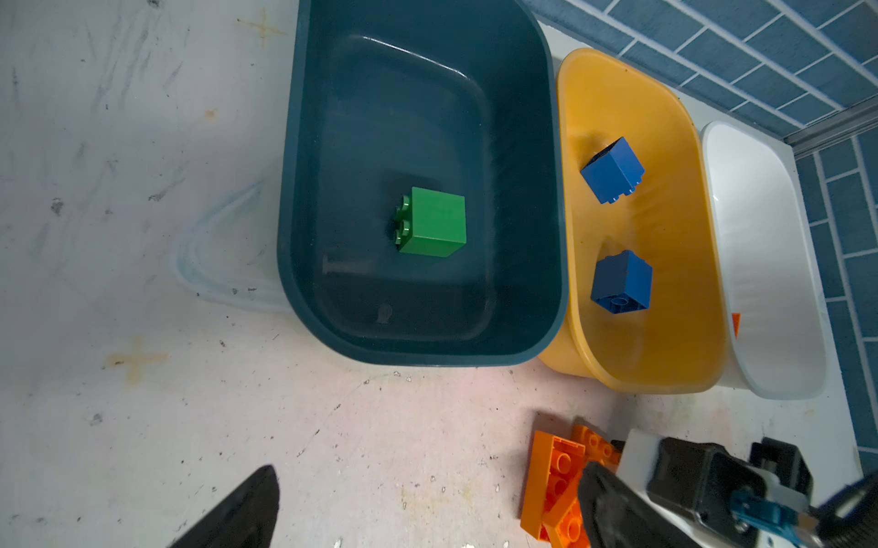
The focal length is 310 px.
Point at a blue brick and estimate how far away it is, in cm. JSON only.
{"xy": [623, 272], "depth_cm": 26.2}
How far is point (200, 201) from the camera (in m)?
0.183
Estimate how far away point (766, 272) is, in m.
0.337
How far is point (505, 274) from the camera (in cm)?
23.8
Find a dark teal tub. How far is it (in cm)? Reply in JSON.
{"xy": [422, 94], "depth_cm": 25.0}
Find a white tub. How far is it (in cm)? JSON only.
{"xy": [778, 356], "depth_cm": 30.6}
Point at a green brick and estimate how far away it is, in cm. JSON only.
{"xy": [431, 213], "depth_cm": 20.1}
